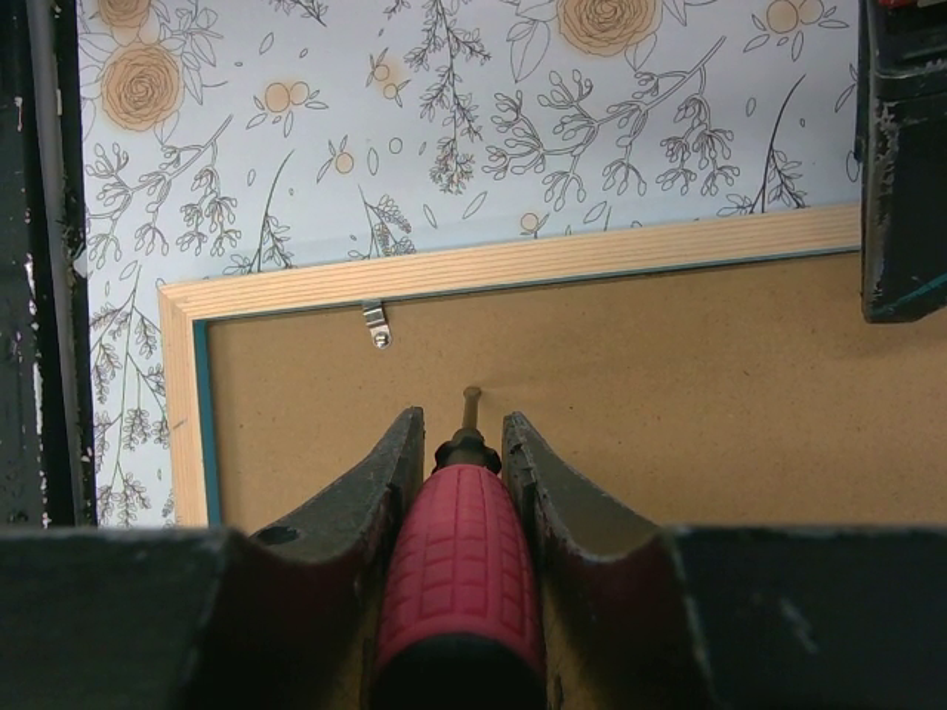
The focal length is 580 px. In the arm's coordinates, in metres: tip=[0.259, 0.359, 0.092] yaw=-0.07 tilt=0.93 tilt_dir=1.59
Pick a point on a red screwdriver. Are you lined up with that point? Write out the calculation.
Red screwdriver: at (459, 647)
Where the gripper would land if it went straight down: (462, 425)
Error right in the picture ≈ 0.009 m
Error up in the picture ≈ -0.022 m
Picture right, in the arm's axes = (cos(yaw), sin(yaw)) = (cos(-0.07), sin(-0.07)) = (0.998, -0.070)
Picture up, in the arm's axes = (-sin(yaw), cos(yaw)) = (0.070, 0.998)
Move = error right × picture right + error up × picture up = 0.009 × (0.998, -0.070) + (-0.022) × (0.070, 0.998) = (0.007, -0.023) m
Target = tip + move = (0.259, 0.359) + (0.007, -0.023) = (0.266, 0.336) m
Distance to move = √(0.007² + (-0.023)²) = 0.024 m
Lined up (within 0.02 m)? 0.024 ≥ 0.02, so no
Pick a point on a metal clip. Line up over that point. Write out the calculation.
Metal clip: at (373, 311)
Where the gripper would land if it went straight down: (462, 425)
Error right in the picture ≈ -0.044 m
Error up in the picture ≈ 0.038 m
Picture right, in the arm's axes = (cos(yaw), sin(yaw)) = (cos(-0.07), sin(-0.07)) = (0.998, -0.070)
Picture up, in the arm's axes = (-sin(yaw), cos(yaw)) = (0.070, 0.998)
Move = error right × picture right + error up × picture up = -0.044 × (0.998, -0.070) + 0.038 × (0.070, 0.998) = (-0.041, 0.041) m
Target = tip + move = (0.259, 0.359) + (-0.041, 0.041) = (0.218, 0.400) m
Distance to move = √((-0.041)² + 0.041²) = 0.058 m
Lined up to begin with (within 0.02 m)? 0.058 ≥ 0.02, so no
